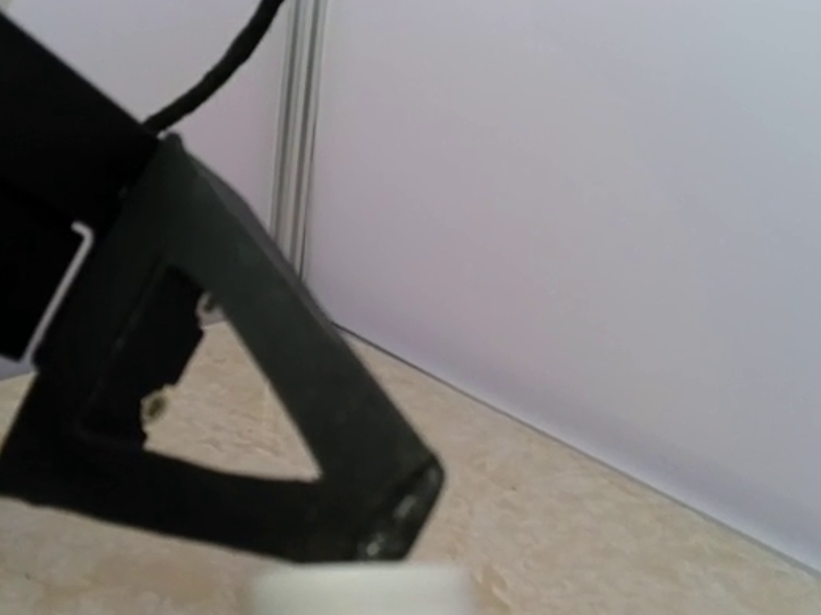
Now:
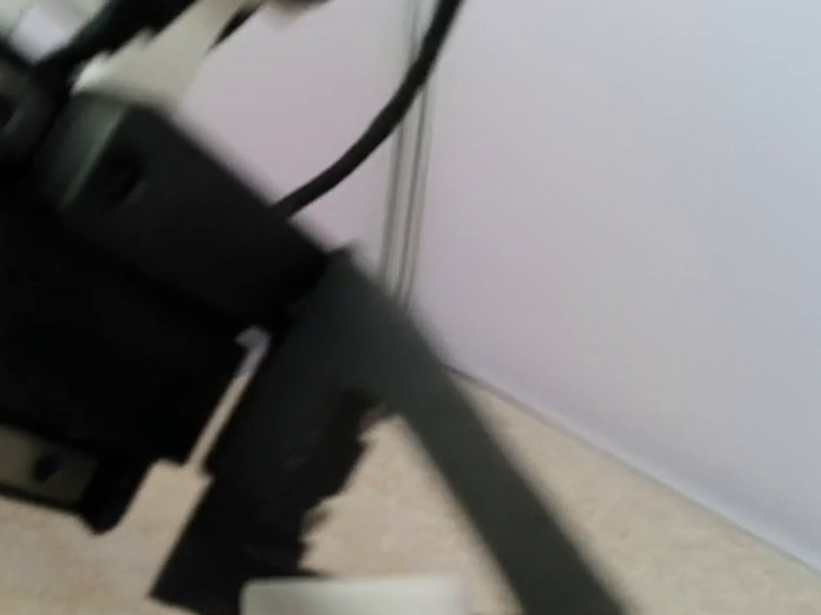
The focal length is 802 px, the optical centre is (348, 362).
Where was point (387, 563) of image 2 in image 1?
hidden
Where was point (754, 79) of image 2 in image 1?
[633, 37]
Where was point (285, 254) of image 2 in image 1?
moved
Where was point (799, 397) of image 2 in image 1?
[684, 347]
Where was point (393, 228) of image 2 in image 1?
[285, 194]
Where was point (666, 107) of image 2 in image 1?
[548, 66]
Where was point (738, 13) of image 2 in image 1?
out of view
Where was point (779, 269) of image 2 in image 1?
[661, 223]
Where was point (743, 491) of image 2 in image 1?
[633, 442]
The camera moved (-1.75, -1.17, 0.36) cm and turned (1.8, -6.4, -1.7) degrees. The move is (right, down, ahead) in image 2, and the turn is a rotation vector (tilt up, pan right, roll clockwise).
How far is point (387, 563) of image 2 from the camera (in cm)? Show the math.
Same point in image 1: hidden, so can't triangulate
Depth by eye ≈ 56.4 cm
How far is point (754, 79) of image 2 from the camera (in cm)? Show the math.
Same point in image 1: (633, 37)
Lens distortion: too large to triangulate
Depth by eye ≈ 58.4 cm
